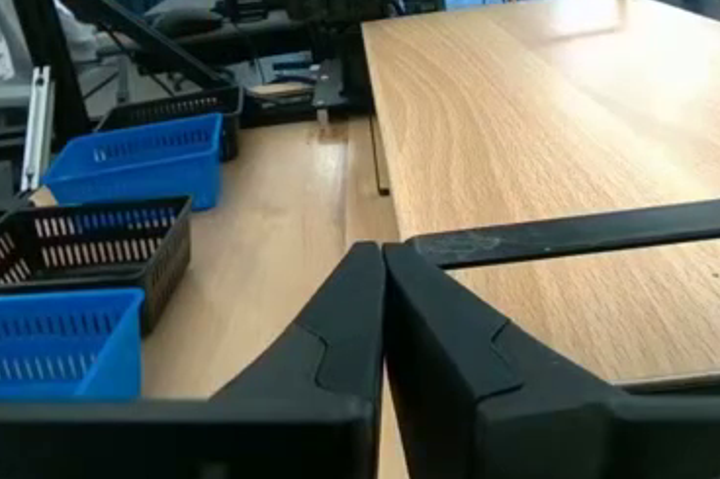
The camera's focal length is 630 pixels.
I need to move sideways to line up with the black basket seen at (112, 243), and the move is 187 millimeters left.
For the fingertips to be even with the black basket seen at (112, 243), the arm must advance 355 millimeters.
